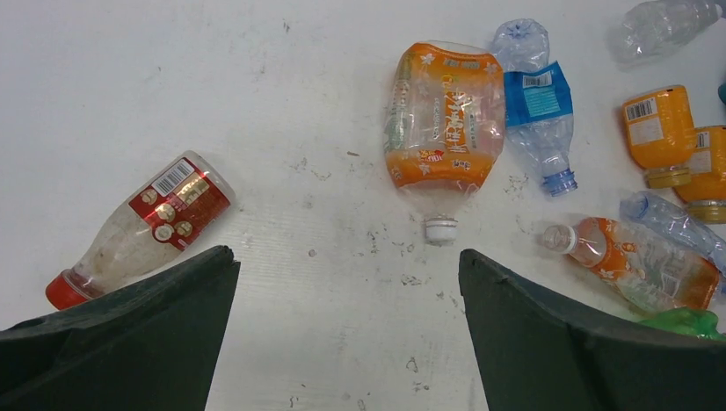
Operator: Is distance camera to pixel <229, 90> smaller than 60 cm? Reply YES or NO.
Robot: YES.
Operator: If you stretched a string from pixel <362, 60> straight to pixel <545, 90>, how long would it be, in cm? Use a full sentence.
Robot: The vector from pixel <362, 60> to pixel <545, 90> has a length of 21.0 cm.
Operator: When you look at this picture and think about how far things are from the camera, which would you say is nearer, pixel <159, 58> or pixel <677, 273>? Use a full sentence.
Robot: Of the two, pixel <159, 58> and pixel <677, 273>, the one nearest the camera is pixel <159, 58>.
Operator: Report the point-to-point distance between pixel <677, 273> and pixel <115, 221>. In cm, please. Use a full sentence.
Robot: Measured in 3D, the distance from pixel <677, 273> to pixel <115, 221> is 55.9 cm.
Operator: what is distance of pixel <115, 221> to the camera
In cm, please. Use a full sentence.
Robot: The range from the camera to pixel <115, 221> is 28.0 cm.
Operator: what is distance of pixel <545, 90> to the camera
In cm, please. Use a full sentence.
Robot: Pixel <545, 90> lies at roughly 43.4 cm from the camera.
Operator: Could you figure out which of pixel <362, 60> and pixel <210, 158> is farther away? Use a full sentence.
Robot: Of pixel <362, 60> and pixel <210, 158>, the more remote from the camera is pixel <362, 60>.
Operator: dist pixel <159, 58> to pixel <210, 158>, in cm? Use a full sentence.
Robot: Measured point to point, pixel <159, 58> and pixel <210, 158> are 11.2 cm apart.
